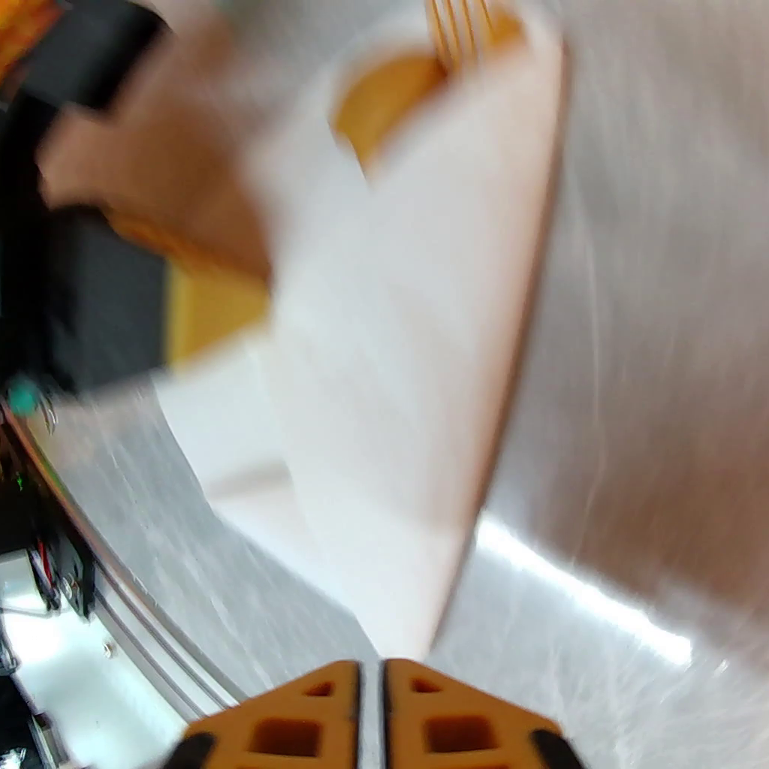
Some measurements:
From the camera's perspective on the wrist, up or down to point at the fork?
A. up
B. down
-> A
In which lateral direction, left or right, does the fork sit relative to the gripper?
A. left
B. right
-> B
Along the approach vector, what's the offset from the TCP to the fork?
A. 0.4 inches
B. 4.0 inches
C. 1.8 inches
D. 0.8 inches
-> B
